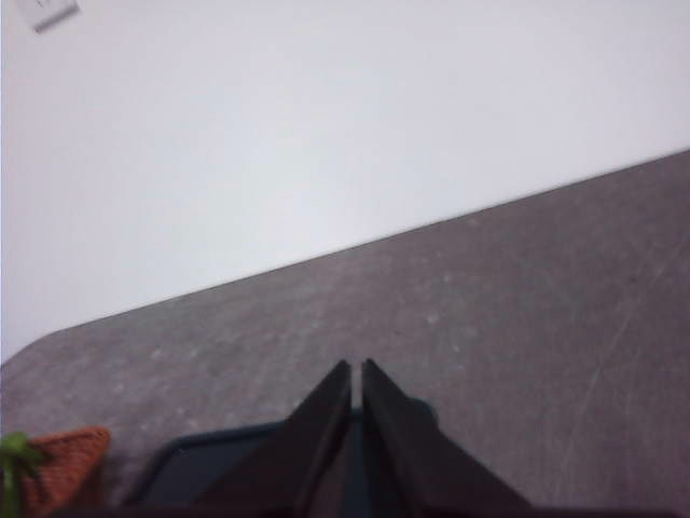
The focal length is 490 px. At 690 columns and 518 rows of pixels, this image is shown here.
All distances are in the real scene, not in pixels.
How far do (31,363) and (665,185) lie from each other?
3.320 ft

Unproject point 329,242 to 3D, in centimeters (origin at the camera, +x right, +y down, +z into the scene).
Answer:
(-4.1, -2.6, 79.7)

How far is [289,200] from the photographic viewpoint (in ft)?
2.552

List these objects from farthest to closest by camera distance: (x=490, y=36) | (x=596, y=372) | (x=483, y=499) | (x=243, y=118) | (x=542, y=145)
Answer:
(x=243, y=118) → (x=542, y=145) → (x=490, y=36) → (x=596, y=372) → (x=483, y=499)

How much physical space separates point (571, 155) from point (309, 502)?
2.320 ft

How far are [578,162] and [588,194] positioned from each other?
6.5 cm

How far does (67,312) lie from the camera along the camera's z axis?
37.74 inches

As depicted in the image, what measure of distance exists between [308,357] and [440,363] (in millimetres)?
156

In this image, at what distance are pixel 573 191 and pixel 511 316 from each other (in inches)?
11.64

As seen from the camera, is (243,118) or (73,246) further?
(73,246)

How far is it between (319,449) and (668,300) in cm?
41.7

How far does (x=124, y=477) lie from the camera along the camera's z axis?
454 millimetres

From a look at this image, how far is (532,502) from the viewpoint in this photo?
0.948 feet

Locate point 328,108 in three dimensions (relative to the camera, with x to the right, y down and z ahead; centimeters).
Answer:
(-3.8, -21.6, 70.6)

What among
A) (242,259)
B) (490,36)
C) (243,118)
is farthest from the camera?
(242,259)

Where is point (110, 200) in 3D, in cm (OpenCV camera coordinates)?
(-41.5, -9.8, 83.3)

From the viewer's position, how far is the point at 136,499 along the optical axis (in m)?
0.413

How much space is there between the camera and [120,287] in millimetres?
910

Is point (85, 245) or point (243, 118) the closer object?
point (243, 118)

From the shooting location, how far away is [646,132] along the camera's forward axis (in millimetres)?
651

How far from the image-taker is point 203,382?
566 millimetres

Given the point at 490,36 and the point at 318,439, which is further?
the point at 490,36

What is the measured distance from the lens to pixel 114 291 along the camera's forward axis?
0.916 meters
